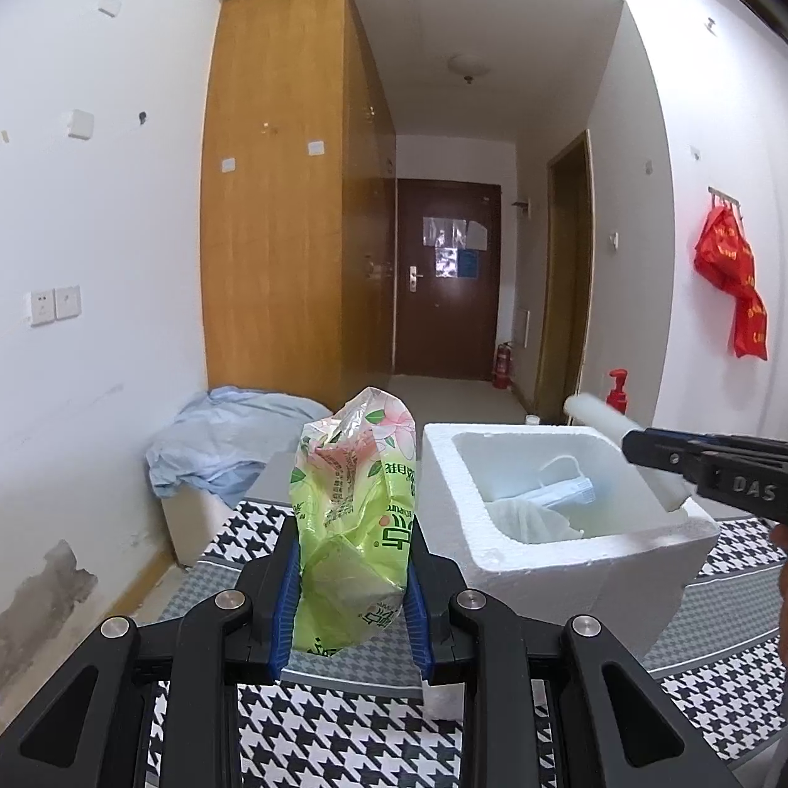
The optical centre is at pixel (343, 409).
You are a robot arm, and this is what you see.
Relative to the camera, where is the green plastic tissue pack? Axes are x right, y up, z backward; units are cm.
(0.2, -1.5, -11.4)
